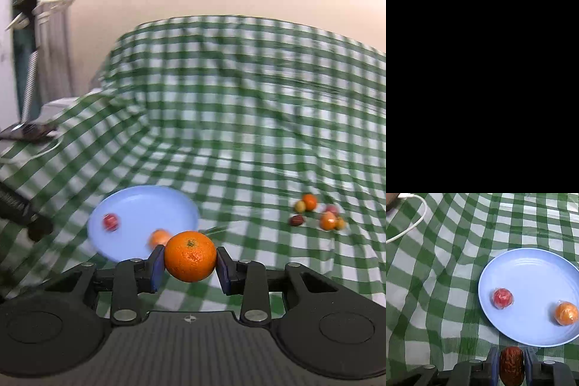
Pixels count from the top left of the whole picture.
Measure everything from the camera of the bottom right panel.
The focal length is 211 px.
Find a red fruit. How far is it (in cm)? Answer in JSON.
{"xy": [502, 298], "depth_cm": 32.6}
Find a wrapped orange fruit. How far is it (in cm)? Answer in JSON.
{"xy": [566, 313], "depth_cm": 32.5}
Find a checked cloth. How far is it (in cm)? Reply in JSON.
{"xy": [547, 206], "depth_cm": 52.2}
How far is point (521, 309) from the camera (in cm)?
34.6
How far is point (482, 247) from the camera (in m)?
0.41
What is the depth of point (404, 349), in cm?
22.2
